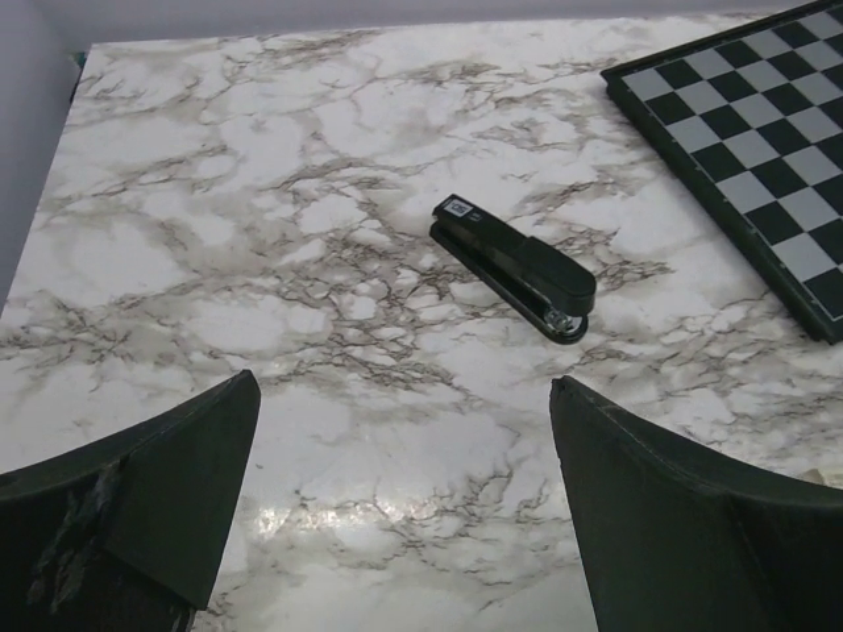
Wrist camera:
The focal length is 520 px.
**Please report the distance between the lens and the black stapler.**
370 millimeters.

**What's the left-right separation from the fingertips to the black stapler?**
83 millimeters right.

